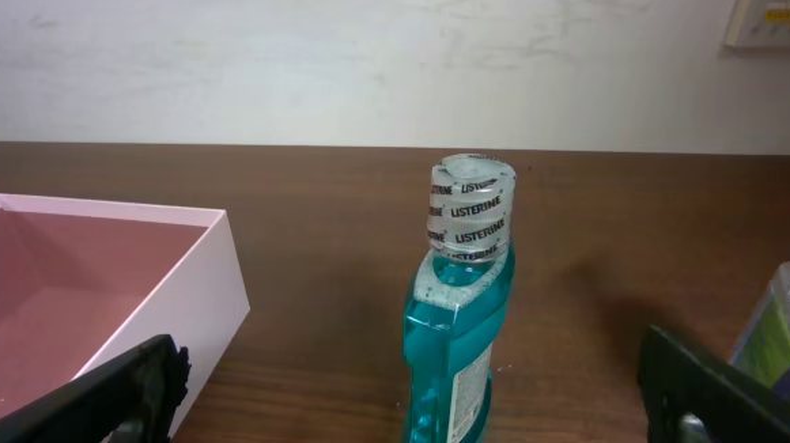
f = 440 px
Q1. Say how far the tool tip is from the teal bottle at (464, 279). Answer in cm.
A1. 8.2

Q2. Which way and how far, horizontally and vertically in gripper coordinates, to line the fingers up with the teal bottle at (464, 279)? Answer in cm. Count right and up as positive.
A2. 2.8, -2.9

